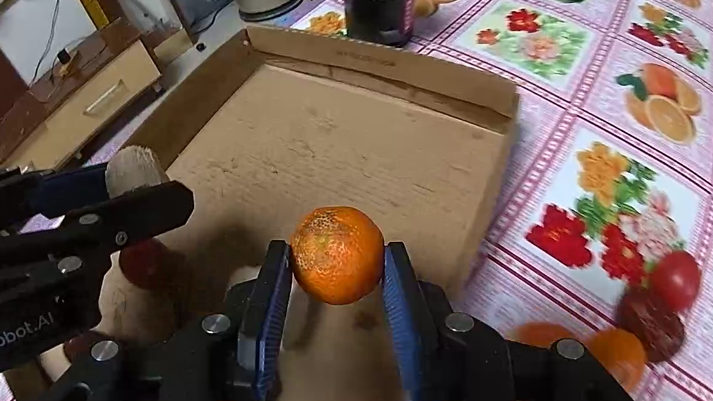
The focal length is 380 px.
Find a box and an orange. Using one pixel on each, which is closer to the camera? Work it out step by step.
Box: pixel (285, 124), depth ~ 25.1 cm
Orange: pixel (339, 248), depth ~ 11.1 cm
Comparison: 11.1 < 25.1
Closer: orange
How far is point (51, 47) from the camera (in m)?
1.510
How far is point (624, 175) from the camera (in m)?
0.180
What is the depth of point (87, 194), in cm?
14.4
